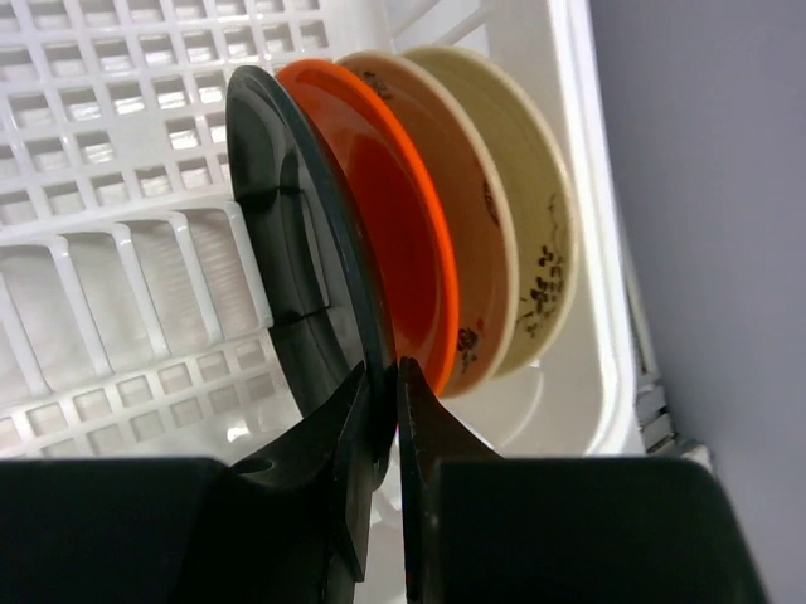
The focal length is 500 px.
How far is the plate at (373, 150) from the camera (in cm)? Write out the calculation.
Real size ≈ 11.3 cm
Opposite edges: (325, 62), (454, 359)
Size in pixels = √((454 − 325)² + (359 − 62)²) = 324 px
Distance from the camera = focal length × real size ÷ size in pixels = 500 × 11.3 ÷ 324 = 17.4 cm
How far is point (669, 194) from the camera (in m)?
0.37
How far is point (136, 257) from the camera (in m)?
0.25
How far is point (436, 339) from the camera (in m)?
0.17
